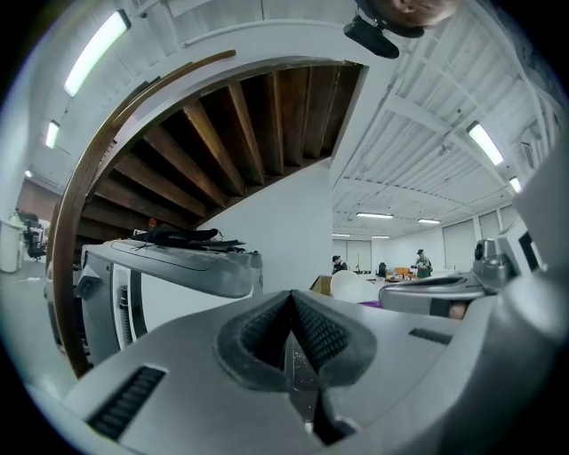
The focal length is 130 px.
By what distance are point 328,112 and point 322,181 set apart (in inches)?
34.82

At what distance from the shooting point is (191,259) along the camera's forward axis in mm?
308

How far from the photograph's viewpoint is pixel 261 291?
1175 mm

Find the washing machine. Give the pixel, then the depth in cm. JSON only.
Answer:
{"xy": [177, 272], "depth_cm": 25.9}

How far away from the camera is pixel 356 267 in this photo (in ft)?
15.397

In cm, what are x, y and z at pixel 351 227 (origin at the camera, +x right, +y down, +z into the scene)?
(222.9, 2.1, 445.2)

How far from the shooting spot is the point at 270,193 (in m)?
1.637

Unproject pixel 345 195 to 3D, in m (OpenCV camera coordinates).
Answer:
(1.356, -0.744, 2.991)

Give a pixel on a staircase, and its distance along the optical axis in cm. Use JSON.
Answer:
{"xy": [222, 133], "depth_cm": 83.7}

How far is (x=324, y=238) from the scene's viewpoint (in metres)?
1.664

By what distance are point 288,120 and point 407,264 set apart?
18.778ft

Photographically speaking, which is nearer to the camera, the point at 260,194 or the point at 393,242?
the point at 260,194

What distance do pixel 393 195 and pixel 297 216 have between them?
2416mm

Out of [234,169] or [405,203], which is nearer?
[234,169]

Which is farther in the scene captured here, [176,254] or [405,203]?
[405,203]

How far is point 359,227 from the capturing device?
4.393m

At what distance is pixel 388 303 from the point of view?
11.5cm

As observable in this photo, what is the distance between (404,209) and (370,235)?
1.454 m

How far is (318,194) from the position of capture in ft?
5.670
